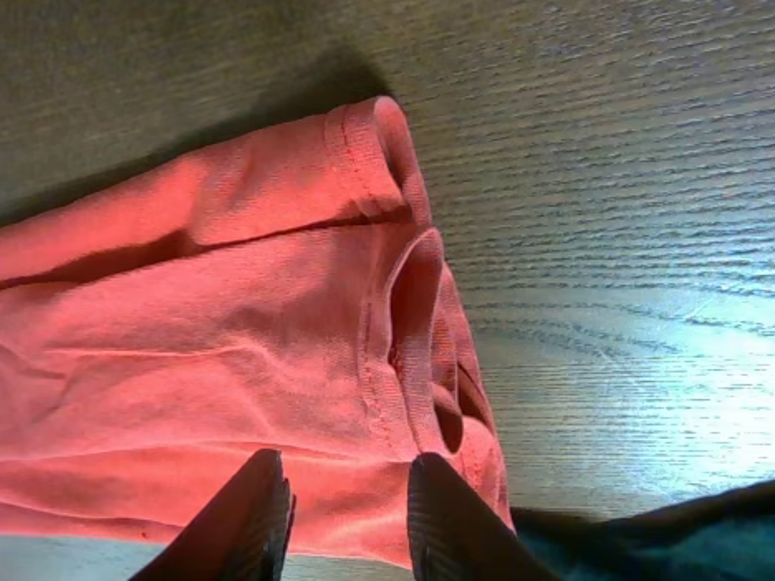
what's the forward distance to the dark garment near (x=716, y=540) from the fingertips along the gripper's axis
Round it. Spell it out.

two inches

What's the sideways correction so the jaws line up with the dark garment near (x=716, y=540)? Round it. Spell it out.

right five inches

